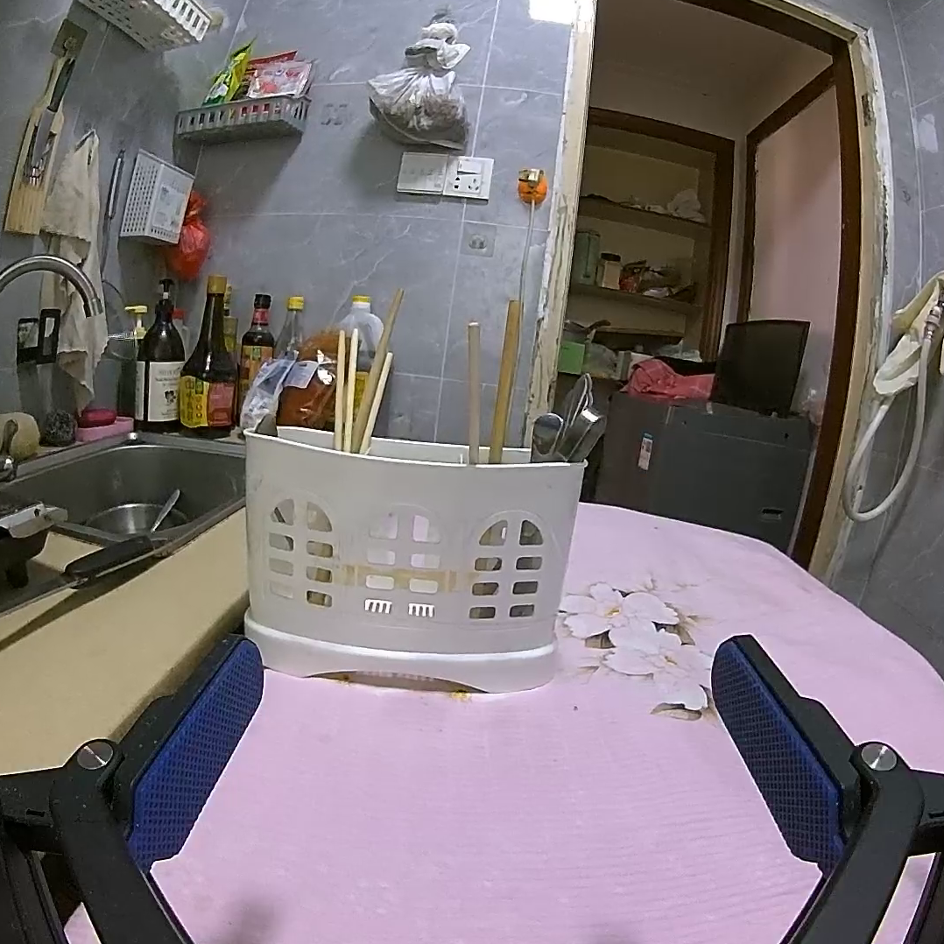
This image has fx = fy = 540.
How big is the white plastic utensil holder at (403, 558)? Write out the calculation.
Physical size ≈ 17.5 cm
Edges: (247, 547), (563, 576)
Size in the image = √((563 − 247)² + (576 − 547)²) = 317 px
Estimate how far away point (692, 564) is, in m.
0.52
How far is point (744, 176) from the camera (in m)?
1.85
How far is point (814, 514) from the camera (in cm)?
109.2
